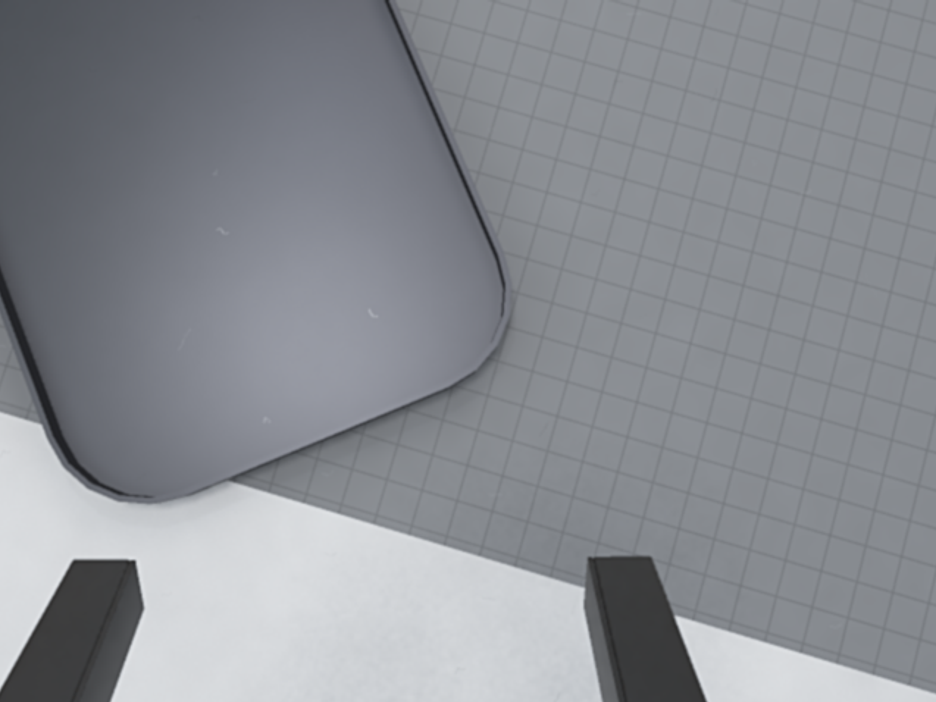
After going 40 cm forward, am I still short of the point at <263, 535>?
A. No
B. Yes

A

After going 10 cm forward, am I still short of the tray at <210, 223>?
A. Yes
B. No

A

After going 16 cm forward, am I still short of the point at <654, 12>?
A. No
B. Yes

B

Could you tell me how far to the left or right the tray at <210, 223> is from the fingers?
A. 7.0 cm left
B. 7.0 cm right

A

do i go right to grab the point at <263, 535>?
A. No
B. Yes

A

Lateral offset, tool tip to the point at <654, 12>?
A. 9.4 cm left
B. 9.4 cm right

B

